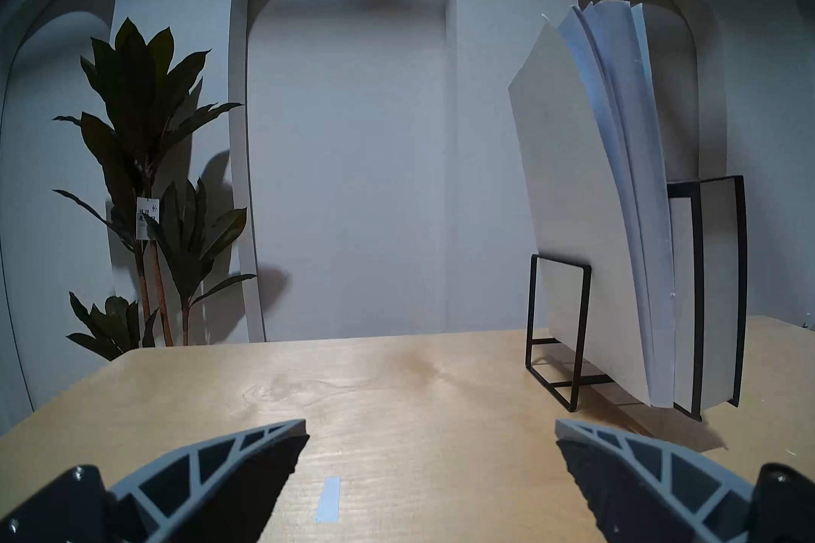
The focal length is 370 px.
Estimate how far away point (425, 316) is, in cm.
162.8
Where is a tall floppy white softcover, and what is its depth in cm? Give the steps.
Location: (575, 204)
Endpoints: (540, 34), (609, 374)
Span in pixels = sqrt((609 - 540)^2 + (374 - 34)^2) = 347 px
Real span: about 28.9 cm
Distance = focal length * real span / span in pixels = 370 * 28.9 / 347 = 30.8 cm
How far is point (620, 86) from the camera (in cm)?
21.0
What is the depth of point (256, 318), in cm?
143.1
